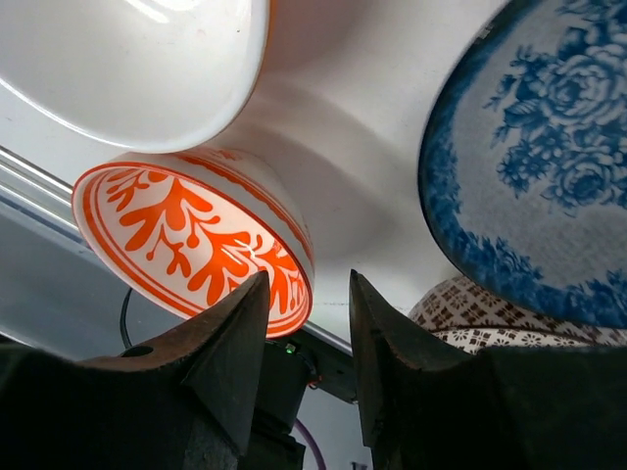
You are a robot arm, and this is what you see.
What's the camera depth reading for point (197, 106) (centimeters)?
Approx. 12.5 cm.

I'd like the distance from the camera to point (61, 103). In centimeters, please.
Approx. 12.7 cm.

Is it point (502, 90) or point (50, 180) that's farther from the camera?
Point (50, 180).

